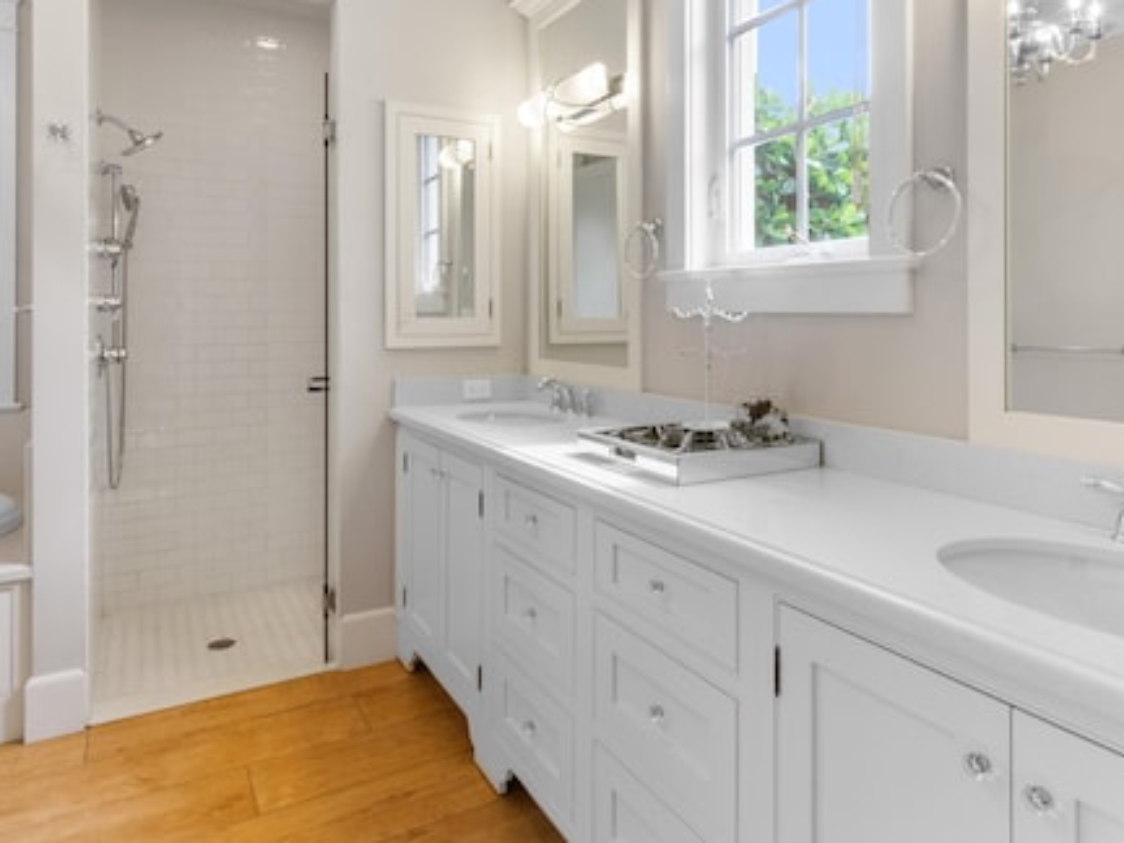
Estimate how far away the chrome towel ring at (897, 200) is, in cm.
152.5
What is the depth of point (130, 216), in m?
3.148
